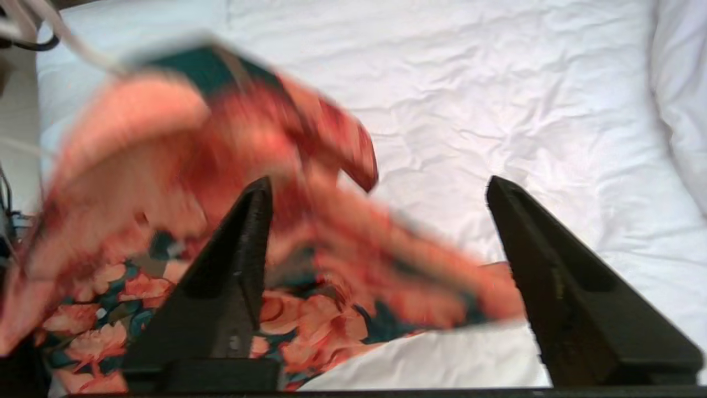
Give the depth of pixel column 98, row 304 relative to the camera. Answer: Around 45.3 cm.
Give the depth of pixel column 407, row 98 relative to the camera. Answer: Around 67.1 cm.
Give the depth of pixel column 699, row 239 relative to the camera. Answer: Around 64.4 cm.
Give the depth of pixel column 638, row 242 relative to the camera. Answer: Around 62.8 cm.
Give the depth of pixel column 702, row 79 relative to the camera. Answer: Around 66.5 cm.
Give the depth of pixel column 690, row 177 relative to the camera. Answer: Around 65.9 cm.
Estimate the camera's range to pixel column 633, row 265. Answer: I'd estimate 60.3 cm.
